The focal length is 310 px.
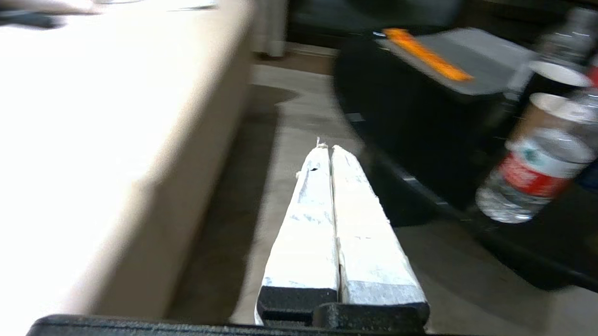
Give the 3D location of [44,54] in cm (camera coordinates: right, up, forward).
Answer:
(-48.7, 21.8, 58.8)

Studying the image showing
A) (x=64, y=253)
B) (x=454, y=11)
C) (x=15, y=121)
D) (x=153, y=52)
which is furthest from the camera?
(x=454, y=11)

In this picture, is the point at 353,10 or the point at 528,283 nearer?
the point at 528,283

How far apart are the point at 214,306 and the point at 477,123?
2.261 feet

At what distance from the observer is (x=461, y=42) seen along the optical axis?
36.15 inches

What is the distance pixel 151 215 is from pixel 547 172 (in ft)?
1.598

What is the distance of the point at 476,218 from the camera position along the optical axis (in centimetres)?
41.6

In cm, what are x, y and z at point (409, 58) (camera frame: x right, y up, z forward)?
(27.8, 27.5, 78.1)

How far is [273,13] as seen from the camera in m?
1.503

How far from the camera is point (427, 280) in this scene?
81.7 centimetres

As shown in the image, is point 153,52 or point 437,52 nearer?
point 153,52

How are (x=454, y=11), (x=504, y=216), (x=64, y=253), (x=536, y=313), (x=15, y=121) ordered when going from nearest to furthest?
1. (x=64, y=253)
2. (x=504, y=216)
3. (x=15, y=121)
4. (x=536, y=313)
5. (x=454, y=11)

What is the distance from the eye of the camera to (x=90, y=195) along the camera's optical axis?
1.239ft

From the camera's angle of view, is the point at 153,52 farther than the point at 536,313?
No

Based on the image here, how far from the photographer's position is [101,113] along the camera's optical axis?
1.596ft

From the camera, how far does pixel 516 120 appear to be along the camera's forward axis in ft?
2.064

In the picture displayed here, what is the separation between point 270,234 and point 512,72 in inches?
30.74

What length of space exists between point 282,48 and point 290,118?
2.256 feet

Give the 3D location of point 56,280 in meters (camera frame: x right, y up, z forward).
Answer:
(-0.239, -0.111, 0.299)

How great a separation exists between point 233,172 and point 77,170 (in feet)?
2.037

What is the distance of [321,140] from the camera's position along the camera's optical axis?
1192mm

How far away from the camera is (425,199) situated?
44.0 centimetres

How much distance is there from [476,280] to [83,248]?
35.77 inches
